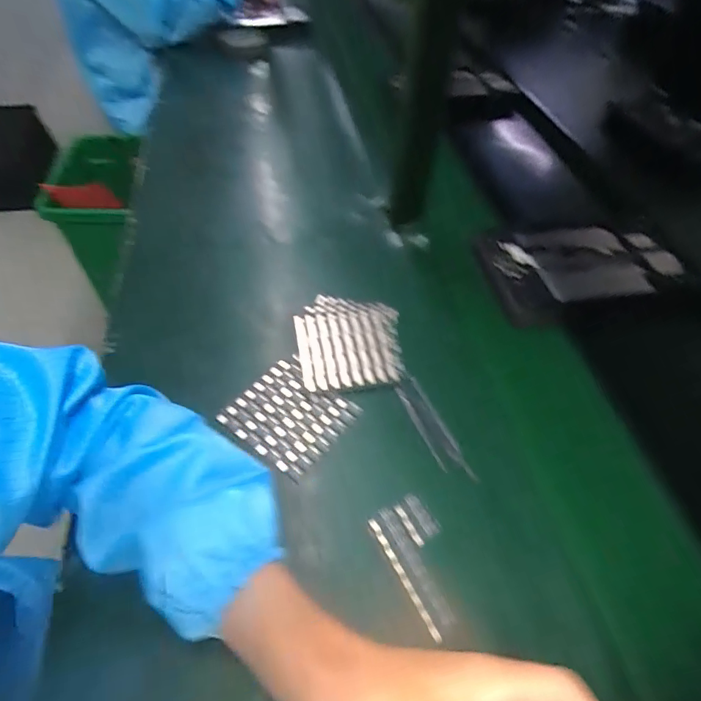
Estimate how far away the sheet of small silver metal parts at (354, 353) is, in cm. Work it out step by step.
Edges: (297, 355), (397, 355)
True span ≈ 10.7 cm
Apparent span = 397 - 297 = 100 px
Focal length ≈ 470 px
Depth = focal length * true span / apparent span = 470 * 10.7 / 100 = 50.3 cm
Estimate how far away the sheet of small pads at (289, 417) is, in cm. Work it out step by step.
Edges: (297, 358), (227, 433)
True span ≈ 9.9 cm
Apparent span = sqrt((297 - 227)^2 + (433 - 358)^2) = 103 px
Depth = focal length * true span / apparent span = 470 * 9.9 / 103 = 45.2 cm
